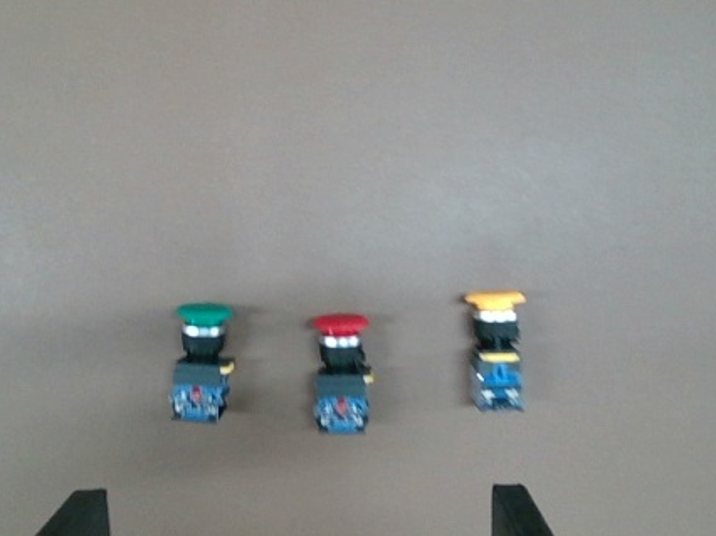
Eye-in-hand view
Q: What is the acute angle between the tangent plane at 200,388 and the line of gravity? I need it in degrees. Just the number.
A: 84
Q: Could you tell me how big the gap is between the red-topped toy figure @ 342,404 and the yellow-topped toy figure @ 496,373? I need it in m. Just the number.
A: 0.07
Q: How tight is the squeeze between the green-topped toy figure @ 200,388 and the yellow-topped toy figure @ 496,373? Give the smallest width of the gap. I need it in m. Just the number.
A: 0.16
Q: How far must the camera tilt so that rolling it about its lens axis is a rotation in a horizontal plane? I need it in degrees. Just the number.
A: 2
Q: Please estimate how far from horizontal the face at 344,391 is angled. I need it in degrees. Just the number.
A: 6
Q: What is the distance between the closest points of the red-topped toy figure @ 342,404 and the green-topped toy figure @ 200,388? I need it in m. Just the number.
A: 0.06
